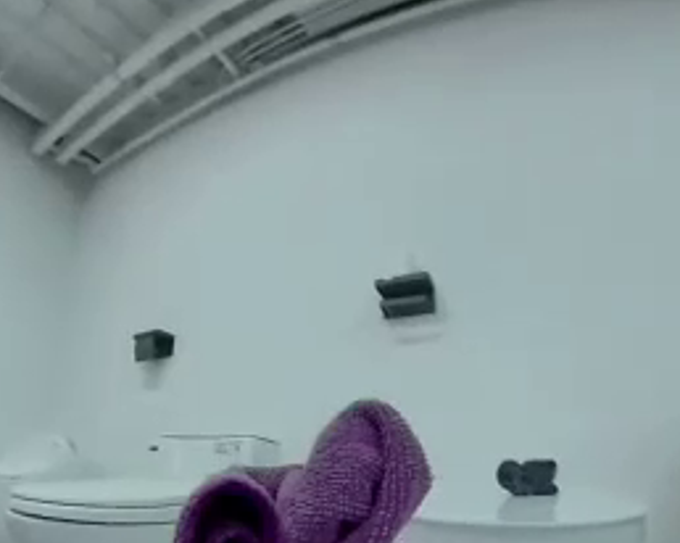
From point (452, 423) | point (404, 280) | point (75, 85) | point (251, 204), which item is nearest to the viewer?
point (452, 423)

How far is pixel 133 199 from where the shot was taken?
225.7 cm

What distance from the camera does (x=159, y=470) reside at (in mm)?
1000

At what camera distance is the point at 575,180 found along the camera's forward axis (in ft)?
4.135

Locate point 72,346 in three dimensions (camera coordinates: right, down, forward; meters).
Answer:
(-1.536, 0.351, 1.979)

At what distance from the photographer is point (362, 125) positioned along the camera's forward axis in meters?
1.725

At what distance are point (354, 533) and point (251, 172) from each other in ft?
6.305

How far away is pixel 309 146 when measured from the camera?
1.797 metres

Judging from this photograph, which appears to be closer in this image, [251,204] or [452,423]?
[452,423]

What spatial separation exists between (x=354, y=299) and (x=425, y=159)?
58.3 cm

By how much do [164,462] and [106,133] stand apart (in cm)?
243.6

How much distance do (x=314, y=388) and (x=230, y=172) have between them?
1.181m

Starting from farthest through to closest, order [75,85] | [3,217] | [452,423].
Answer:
[75,85] → [3,217] → [452,423]

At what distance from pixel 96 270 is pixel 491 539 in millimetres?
2439

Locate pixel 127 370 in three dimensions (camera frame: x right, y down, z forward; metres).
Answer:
(-1.010, 0.427, 1.697)

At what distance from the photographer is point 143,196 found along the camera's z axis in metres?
2.218

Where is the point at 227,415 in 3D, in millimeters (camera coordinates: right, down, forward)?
(-413, 519, 1367)

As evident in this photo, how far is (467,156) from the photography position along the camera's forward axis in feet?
4.770

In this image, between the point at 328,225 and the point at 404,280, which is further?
the point at 328,225

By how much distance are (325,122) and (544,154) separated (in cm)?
90.6

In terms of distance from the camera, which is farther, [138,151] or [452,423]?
[138,151]

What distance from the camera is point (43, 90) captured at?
2.242 metres

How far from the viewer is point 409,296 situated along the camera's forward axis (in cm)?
124.2
